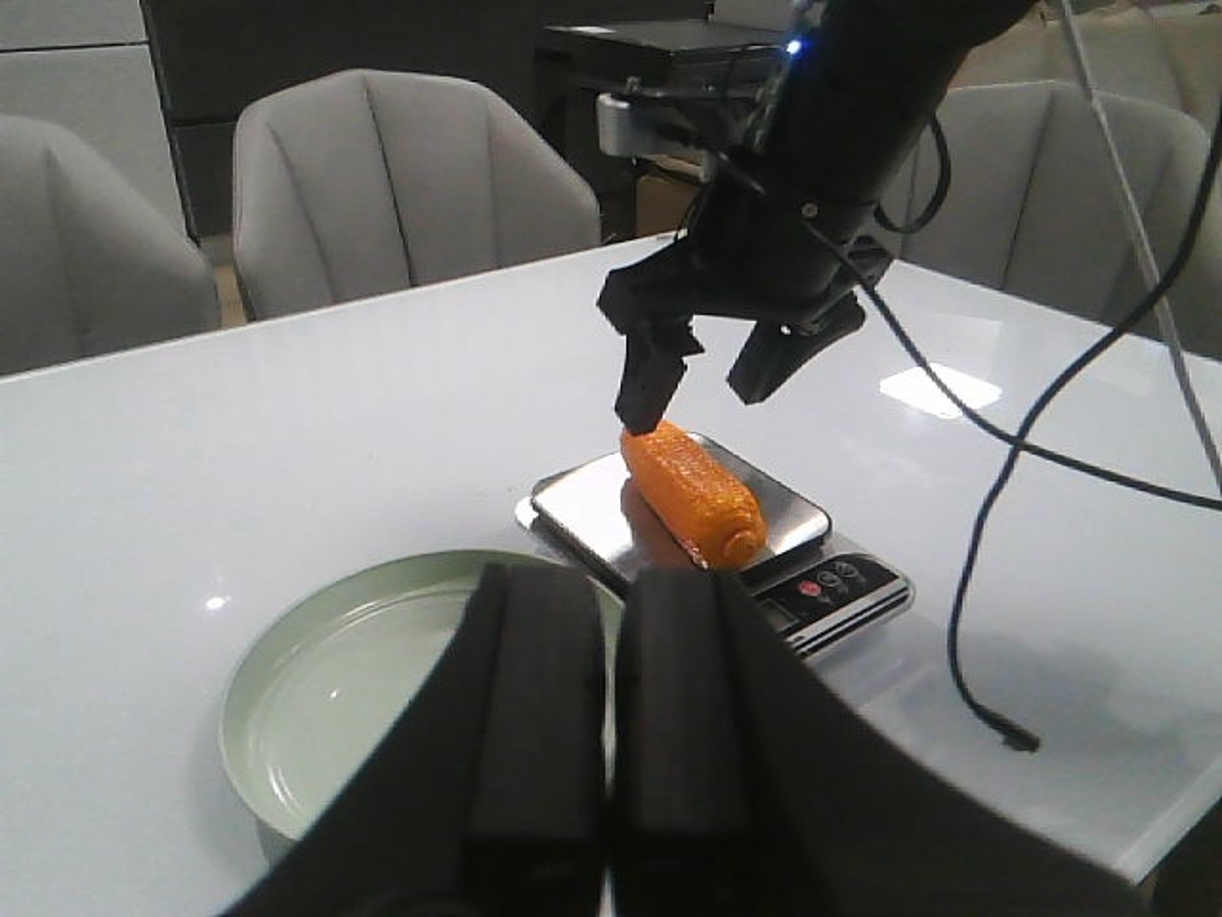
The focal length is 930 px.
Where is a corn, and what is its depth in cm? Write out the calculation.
Position in the image: (707, 507)
Edge pixels: (660, 518), (722, 466)
Size in pixels = sqrt((722 - 660)^2 + (518 - 466)^2) = 81 px
True size ≈ 4.4 cm
Depth = focal length * true size / size in pixels = 930 * 4.4 / 81 = 50.5 cm
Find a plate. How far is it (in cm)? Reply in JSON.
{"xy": [325, 682], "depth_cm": 45.6}
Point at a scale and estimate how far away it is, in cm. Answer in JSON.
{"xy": [821, 587], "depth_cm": 50.6}
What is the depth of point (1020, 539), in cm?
58.6
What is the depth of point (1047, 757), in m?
0.433
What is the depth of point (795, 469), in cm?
65.8
